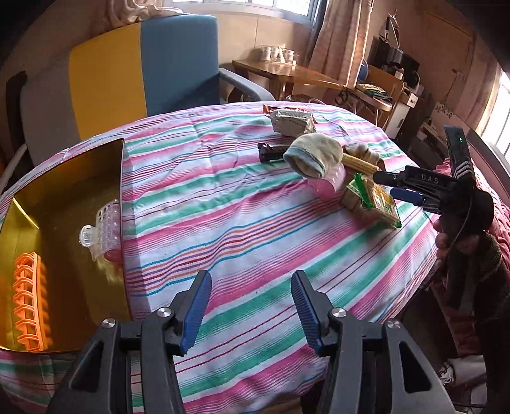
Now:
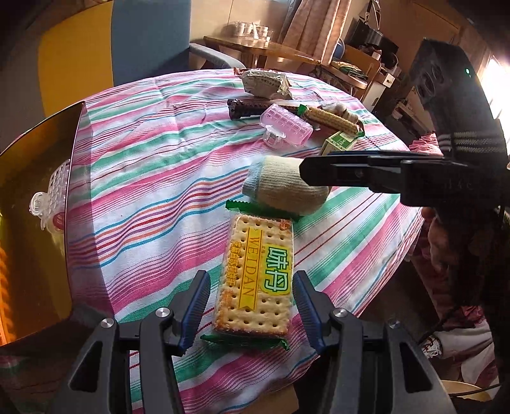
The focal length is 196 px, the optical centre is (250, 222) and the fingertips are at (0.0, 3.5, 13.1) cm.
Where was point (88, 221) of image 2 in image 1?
[134, 255]
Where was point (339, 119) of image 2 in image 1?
[361, 162]
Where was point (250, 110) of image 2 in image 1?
[278, 154]
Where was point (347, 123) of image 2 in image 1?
[368, 165]
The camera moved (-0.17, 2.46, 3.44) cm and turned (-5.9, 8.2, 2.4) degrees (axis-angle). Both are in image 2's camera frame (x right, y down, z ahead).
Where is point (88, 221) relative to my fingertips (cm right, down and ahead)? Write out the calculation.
Match in image 1: (134, 255)
Lens distortion: too large to triangulate
Estimated depth ≈ 12.7 cm
Right of the camera ≈ -14.1 cm
Down from the camera ≈ -0.1 cm
Offset = (right, down, depth) - fingertips = (-14.1, -0.1, 12.7) - (0.0, 3.5, 13.1) = (-14.1, -3.6, -0.4) cm
Would the fingertips close on that exact spot? no
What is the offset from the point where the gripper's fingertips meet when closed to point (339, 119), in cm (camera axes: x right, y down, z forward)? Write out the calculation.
Match in image 1: (361, 162)
Lens distortion: too large to triangulate
Estimated depth ≈ 24.4 cm
Right of the camera ≈ 13.5 cm
Down from the camera ≈ -15.5 cm
Offset = (right, down, depth) - fingertips = (13.5, -15.5, 24.4) - (0.0, 3.5, 13.1) = (13.5, -19.0, 11.3) cm
Would the fingertips close on that exact spot? no
